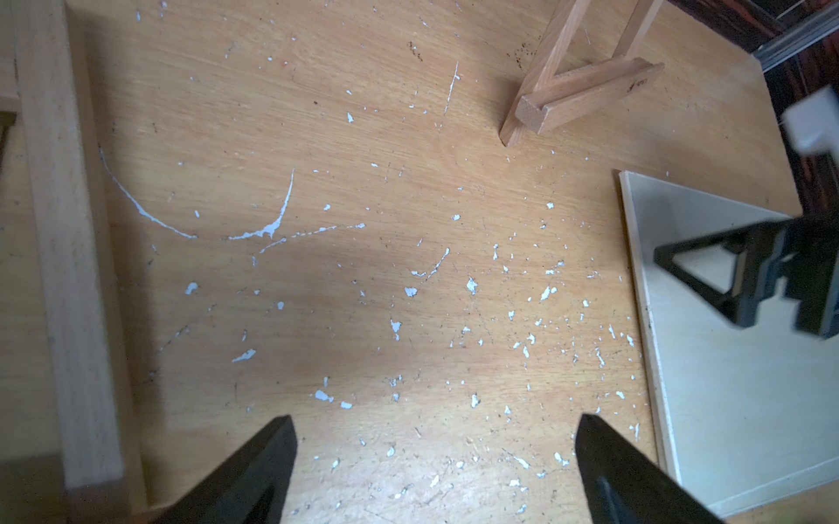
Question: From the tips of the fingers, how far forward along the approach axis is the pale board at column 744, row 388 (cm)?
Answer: 17.1cm

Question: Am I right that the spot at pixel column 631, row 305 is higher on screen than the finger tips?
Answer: Yep

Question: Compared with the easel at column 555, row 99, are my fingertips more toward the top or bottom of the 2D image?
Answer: Bottom

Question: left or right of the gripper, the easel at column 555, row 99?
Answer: Right

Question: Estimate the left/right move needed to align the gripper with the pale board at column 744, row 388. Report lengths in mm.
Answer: Right by 351mm

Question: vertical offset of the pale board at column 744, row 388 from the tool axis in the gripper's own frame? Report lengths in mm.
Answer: Down by 174mm

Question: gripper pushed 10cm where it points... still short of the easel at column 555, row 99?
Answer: Yep

